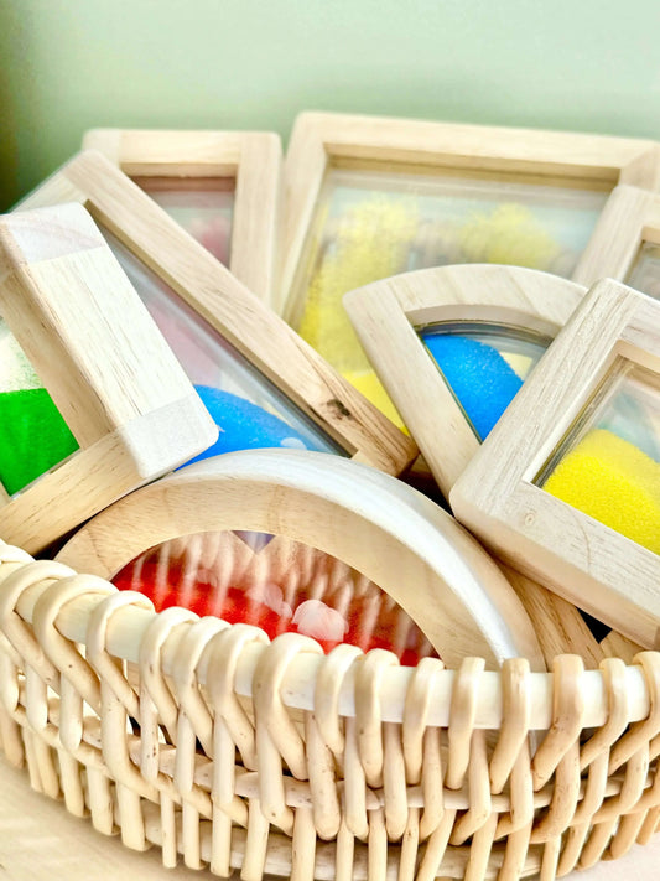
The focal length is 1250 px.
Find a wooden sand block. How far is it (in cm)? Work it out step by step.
Position in the image: (336, 532)
Endpoints: (131, 495), (521, 606)
Size in pixels = √((521 − 131)² + (606 − 495)²) = 405 px
Physical size ≈ 10.8 cm
Distance from the camera = focal length × physical size / size in pixels = 1250 × 10.8 / 405 = 33.3 cm
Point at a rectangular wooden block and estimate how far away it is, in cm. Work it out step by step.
Position in the image: (223, 321)
Endpoints: (60, 172), (401, 470)
Size in pixels = √((401 − 60)² + (470 − 172)²) = 453 px
Physical size ≈ 14.8 cm
Distance from the camera = focal length × physical size / size in pixels = 1250 × 14.8 / 453 = 40.8 cm
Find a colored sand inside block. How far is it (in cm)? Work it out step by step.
Position in the image: (274, 592)
Endpoints: (130, 563), (430, 644)
Size in pixels = √((430 − 130)² + (644 − 563)²) = 311 px
Physical size ≈ 8.5 cm
Distance from the camera = focal length × physical size / size in pixels = 1250 × 8.5 / 311 = 34.2 cm
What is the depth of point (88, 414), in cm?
33.8
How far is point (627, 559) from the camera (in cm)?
32.7
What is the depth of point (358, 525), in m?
0.33
